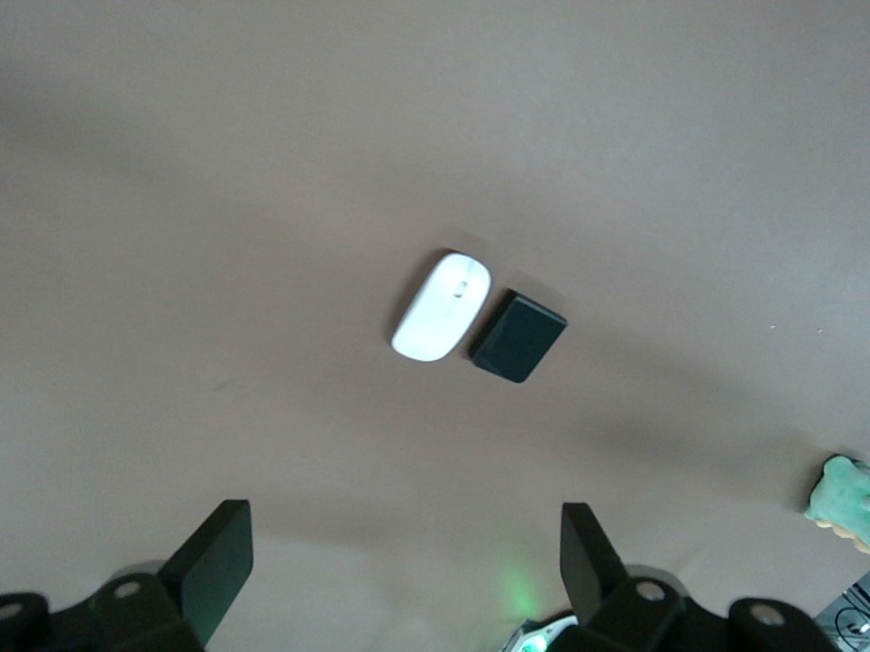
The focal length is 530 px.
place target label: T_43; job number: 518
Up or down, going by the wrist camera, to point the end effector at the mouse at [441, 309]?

Seen from the hand camera, aiming at the mouse at [441, 309] calls for a shift up.

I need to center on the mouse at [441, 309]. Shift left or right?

To line up with the mouse at [441, 309], the gripper must shift right.

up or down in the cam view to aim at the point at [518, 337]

Seen from the hand camera, aiming at the point at [518, 337] calls for a shift up.

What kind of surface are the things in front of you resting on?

A plain, pale greyish surface.

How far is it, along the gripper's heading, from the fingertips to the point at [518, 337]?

The forward offset of the point at [518, 337] from the gripper's fingertips along the approach axis is 35 cm.

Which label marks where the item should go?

The item should go to T_43.

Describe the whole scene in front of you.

A white computer mouse and a small dark rectangular object lie next to each other on a plain, pale surface. My two black gripper fingers come in at the bottom, with a green glow near the right one. Part of a teal object with a cream-coloured edge shows at the right side.

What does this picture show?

It shows a white computer mouse beside a small dark rectangular object on a plain pale surface, with my black gripper fingers at the bottom.

